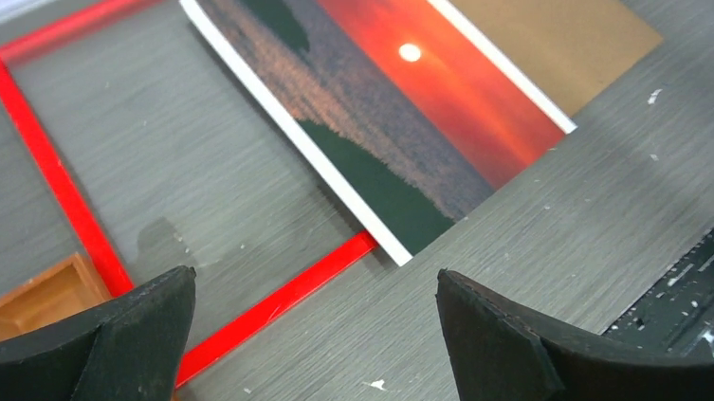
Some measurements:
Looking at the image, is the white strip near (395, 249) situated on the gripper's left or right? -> I'd say right.
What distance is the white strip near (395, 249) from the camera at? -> The camera is 39.1 cm from the white strip near (395, 249).
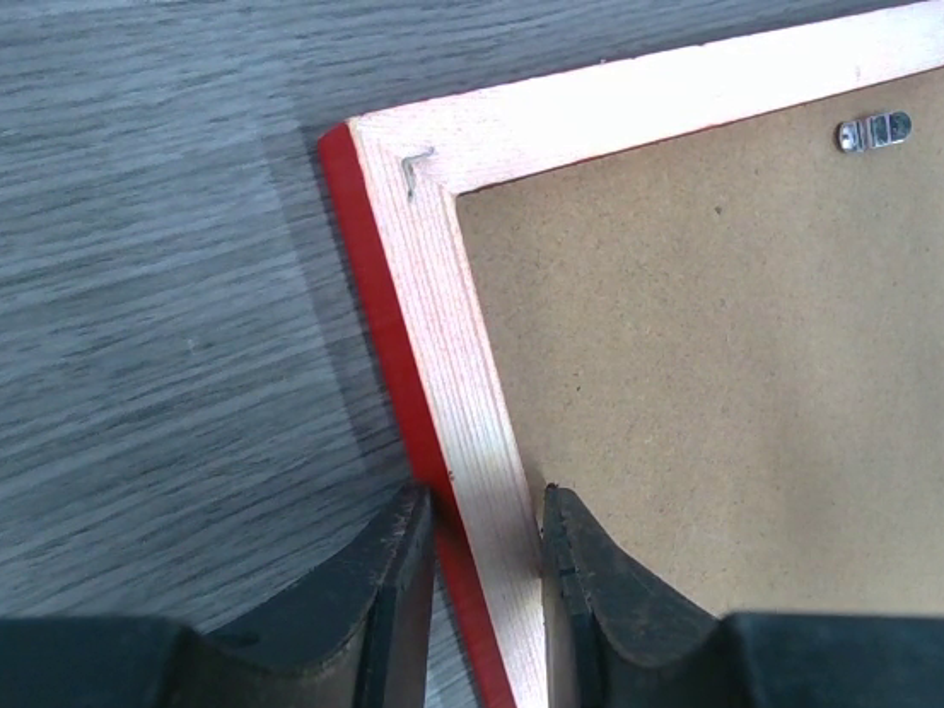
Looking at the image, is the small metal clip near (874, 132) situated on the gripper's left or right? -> I'd say right.
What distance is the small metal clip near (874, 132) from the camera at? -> The camera is 18.6 cm from the small metal clip near (874, 132).
